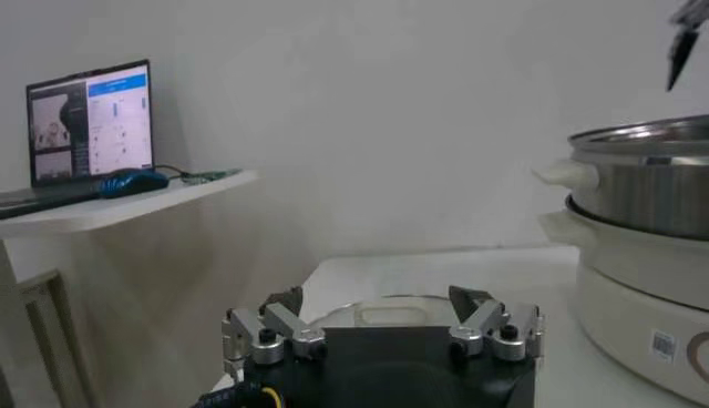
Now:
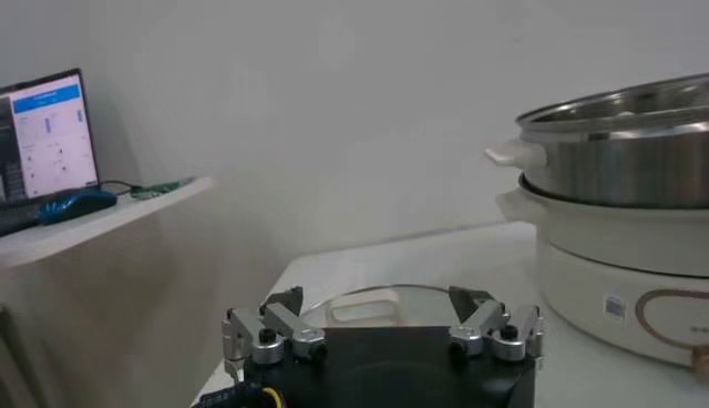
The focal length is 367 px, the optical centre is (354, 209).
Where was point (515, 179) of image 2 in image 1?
[562, 199]
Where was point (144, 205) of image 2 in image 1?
[192, 190]
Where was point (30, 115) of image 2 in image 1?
[101, 99]
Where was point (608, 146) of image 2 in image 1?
[669, 172]
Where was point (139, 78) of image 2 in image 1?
[199, 71]
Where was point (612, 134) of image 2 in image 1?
[674, 160]
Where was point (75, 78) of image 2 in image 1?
[144, 68]
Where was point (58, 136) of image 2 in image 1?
[122, 121]
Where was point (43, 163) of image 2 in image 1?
[107, 144]
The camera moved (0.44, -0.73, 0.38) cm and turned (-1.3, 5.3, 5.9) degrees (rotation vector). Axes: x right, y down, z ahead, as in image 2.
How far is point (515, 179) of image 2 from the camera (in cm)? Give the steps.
Match in image 1: (562, 199)
Lens distortion: small
With the camera's turn undone = (562, 199) rotated by (1.3, -5.3, -5.9) degrees = (517, 173)
Disparity in y = 173 - 179 = -6 px, too small to triangulate
Depth by eye: about 69.4 cm
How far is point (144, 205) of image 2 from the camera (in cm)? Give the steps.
Match in image 1: (192, 190)
Lens distortion: small
With the camera's turn undone = (192, 190) rotated by (1.3, -5.3, -5.9) degrees = (148, 200)
Disparity in y = 200 - 205 = -5 px, too small to triangulate
Depth by eye: about 50.4 cm
